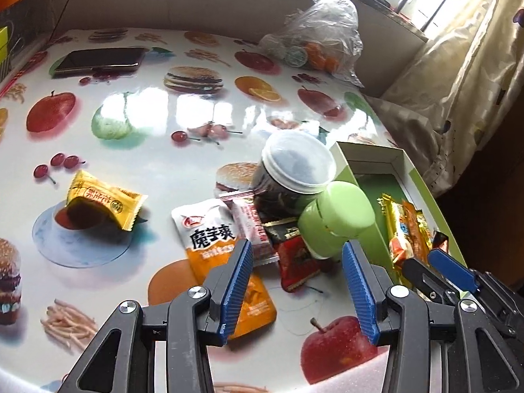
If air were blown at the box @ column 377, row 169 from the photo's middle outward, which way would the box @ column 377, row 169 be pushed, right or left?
right
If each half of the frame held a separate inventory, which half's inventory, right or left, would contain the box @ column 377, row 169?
right
